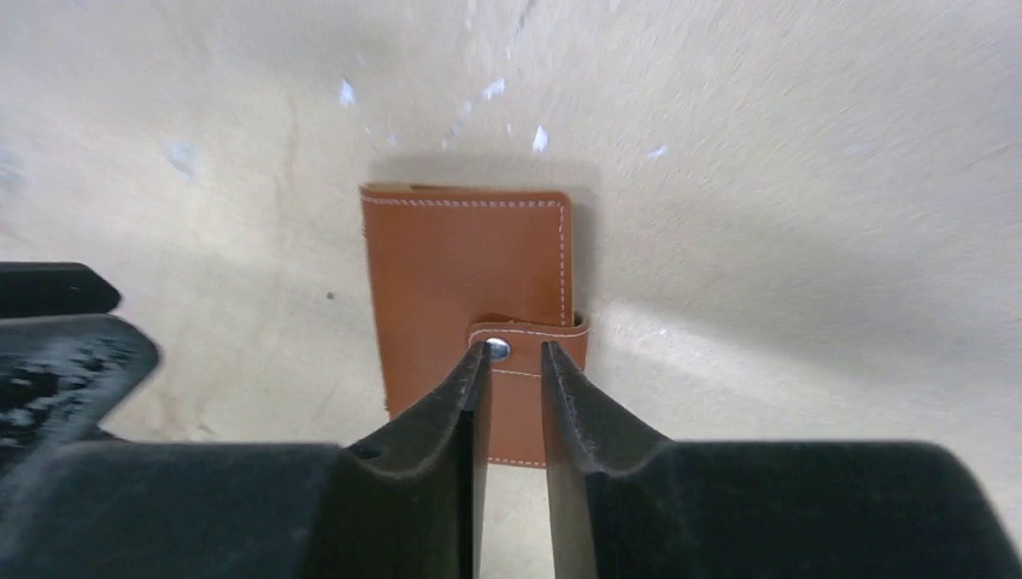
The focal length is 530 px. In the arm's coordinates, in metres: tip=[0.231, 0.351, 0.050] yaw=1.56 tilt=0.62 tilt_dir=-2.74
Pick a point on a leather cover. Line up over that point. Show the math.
Leather cover: pixel (467, 246)
Spot straight below the gripper: (537, 320)
Offset right in the image ≈ -0.023 m
Offset up in the image ≈ 0.024 m
Image right, in the arm's axes = (cos(yaw), sin(yaw)) = (cos(1.56), sin(1.56)) = (0.011, 1.000)
Image up, in the arm's axes = (-sin(yaw), cos(yaw)) = (-1.000, 0.011)
Move = offset right × image right + offset up × image up = -0.023 × (0.011, 1.000) + 0.024 × (-1.000, 0.011) = (-0.024, -0.023) m
Goal = tip + move = (0.231, 0.351) + (-0.024, -0.023) = (0.207, 0.328) m
Length of the move = √((-0.024)² + (-0.023)²) = 0.033 m
Lined up before the move (within 0.02 m)? 0.033 ≥ 0.02, so no
